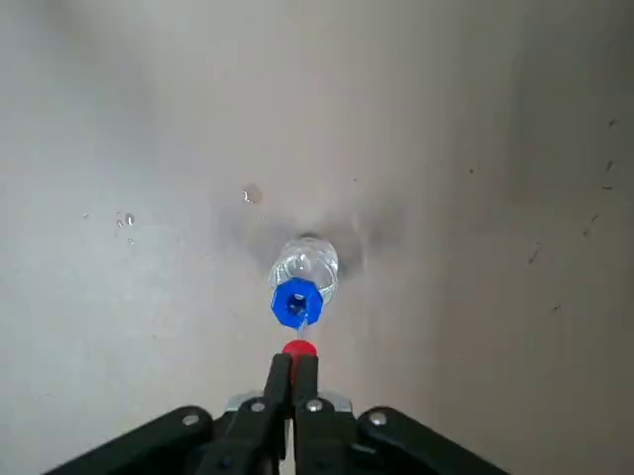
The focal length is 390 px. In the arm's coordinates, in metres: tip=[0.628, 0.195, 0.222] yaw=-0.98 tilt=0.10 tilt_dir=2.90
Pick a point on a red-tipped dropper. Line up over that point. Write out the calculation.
Red-tipped dropper: pixel (298, 349)
Going straight down, the gripper lands at: (319, 285)
Offset right in the picture ≈ 0.001 m
Offset up in the picture ≈ 0.009 m (as if seen from straight overhead; perspective puts the point's pixel below the landing spot)
Picture right, in the arm's axes = (cos(yaw), sin(yaw)) = (cos(-0.98), sin(-0.98)) = (0.557, -0.830)
Picture up, in the arm's axes = (-sin(yaw), cos(yaw)) = (0.830, 0.557)
Move = offset right · picture right + offset up · picture up = 0.001 · (0.557, -0.830) + 0.009 · (0.830, 0.557) = (0.008, 0.004) m
New position = tip + move = (0.628, 0.195) + (0.008, 0.004) = (0.636, 0.199) m
Length of the move = √(0.008² + 0.004²) = 0.009 m
Lined up before the move (within 0.02 m)? 0.009 < 0.02, so yes
